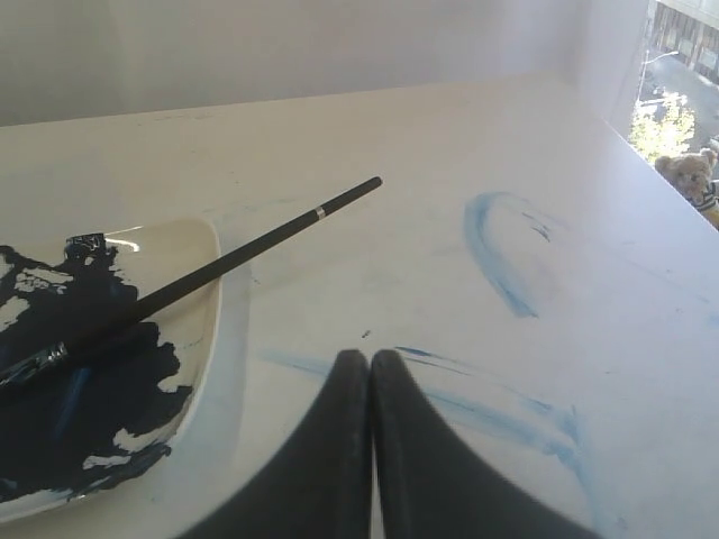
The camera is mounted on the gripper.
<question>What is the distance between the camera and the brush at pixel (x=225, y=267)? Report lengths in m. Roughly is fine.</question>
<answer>0.38 metres</answer>
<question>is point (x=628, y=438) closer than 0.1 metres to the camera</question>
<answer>no</answer>
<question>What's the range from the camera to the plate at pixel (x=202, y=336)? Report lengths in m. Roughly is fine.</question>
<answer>0.36 metres</answer>
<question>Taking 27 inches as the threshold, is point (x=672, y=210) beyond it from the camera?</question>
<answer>no</answer>
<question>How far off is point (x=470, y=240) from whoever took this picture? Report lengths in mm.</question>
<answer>427 millimetres</answer>
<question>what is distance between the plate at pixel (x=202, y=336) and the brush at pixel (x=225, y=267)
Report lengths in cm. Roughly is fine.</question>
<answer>5 centimetres</answer>
